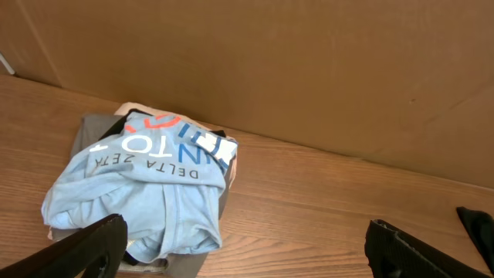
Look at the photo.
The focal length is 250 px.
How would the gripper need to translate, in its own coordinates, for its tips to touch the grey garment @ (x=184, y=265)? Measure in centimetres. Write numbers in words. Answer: left: eleven centimetres, then down: thirty centimetres, then forward: twenty-one centimetres
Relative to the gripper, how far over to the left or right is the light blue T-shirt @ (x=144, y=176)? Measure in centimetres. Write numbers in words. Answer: left: thirteen centimetres
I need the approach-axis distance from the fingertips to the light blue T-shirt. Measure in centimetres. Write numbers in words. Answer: twenty centimetres
